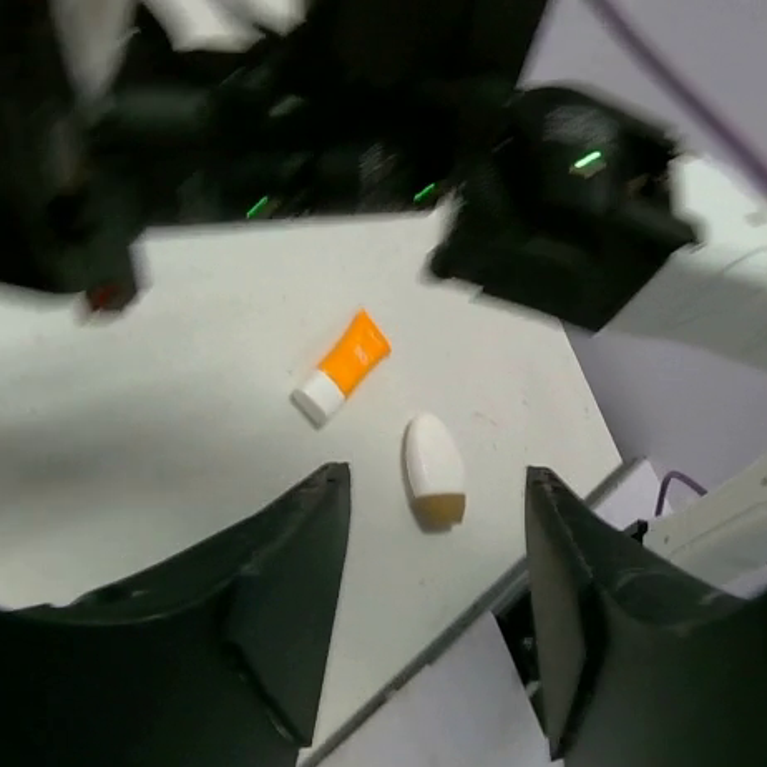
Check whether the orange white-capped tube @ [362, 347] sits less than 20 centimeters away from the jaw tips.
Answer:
nope
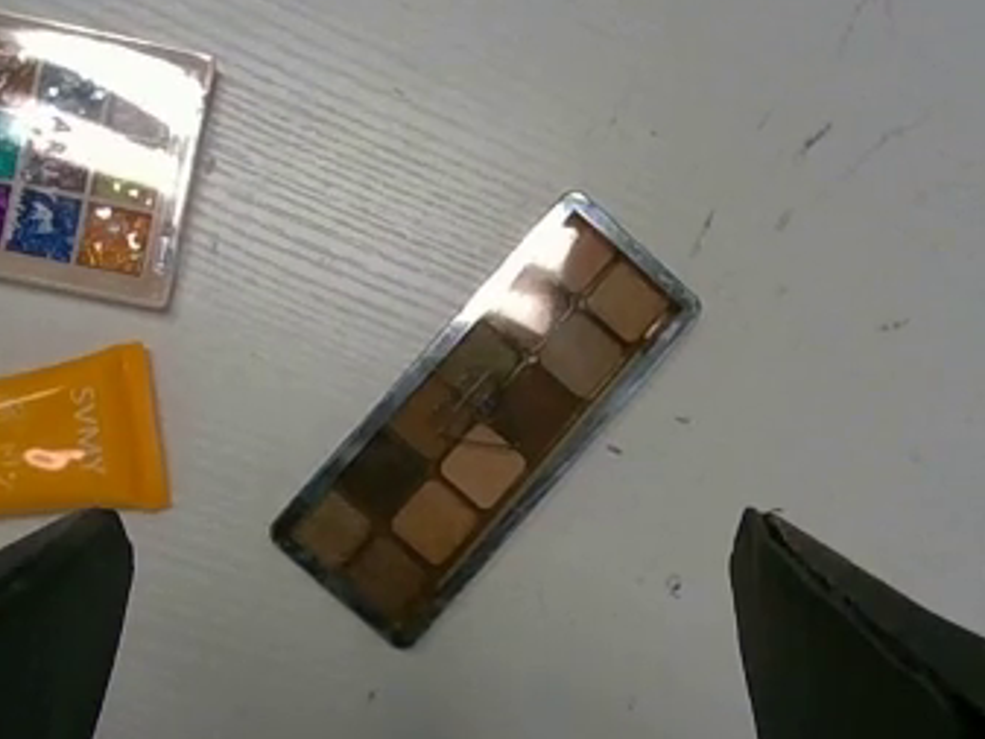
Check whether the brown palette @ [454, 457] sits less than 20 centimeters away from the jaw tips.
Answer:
yep
